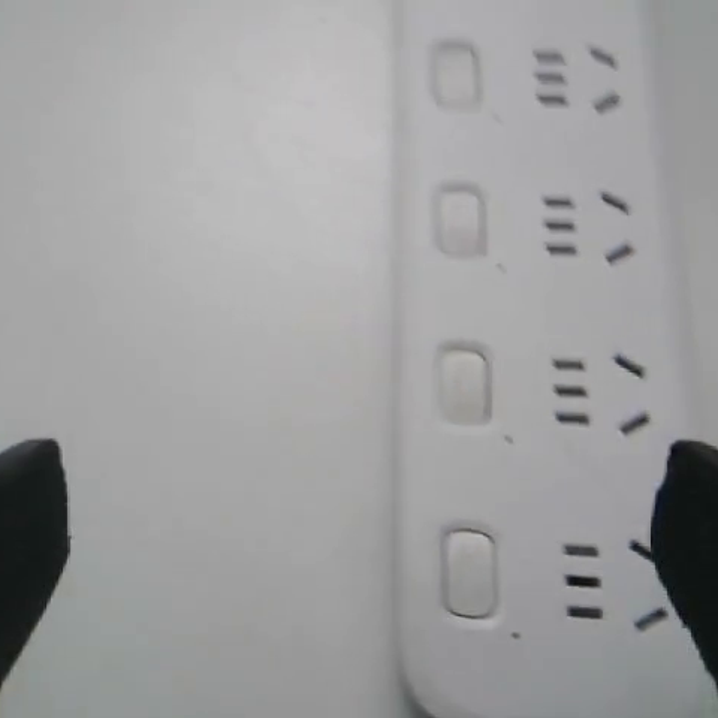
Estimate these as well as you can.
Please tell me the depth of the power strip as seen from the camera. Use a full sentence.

From the viewpoint of this photo, the power strip is 18.4cm away.

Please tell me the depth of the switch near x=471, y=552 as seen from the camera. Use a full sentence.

From the viewpoint of this photo, the switch near x=471, y=552 is 17.8cm away.

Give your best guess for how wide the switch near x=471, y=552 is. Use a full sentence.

The true width of the switch near x=471, y=552 is 1.2cm.

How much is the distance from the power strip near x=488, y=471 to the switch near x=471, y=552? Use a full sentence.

Between the power strip near x=488, y=471 and the switch near x=471, y=552, the distance is 2.0cm.

